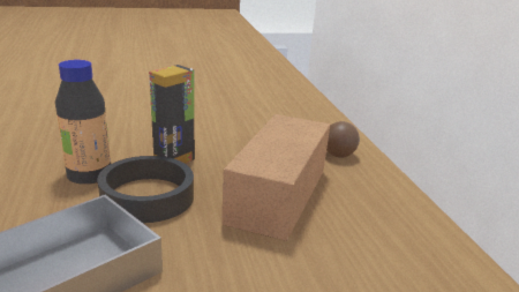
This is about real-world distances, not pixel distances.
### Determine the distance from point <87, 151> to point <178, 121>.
9.9 cm.

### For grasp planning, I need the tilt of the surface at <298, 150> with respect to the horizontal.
0°.

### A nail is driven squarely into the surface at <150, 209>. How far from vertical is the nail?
90°.

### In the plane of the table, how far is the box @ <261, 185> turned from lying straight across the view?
71°.

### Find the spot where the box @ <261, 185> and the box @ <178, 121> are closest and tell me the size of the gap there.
8.1 cm.

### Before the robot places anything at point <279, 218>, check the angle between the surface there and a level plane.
90°.

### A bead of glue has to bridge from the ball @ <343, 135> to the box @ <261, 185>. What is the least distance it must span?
3.0 cm.

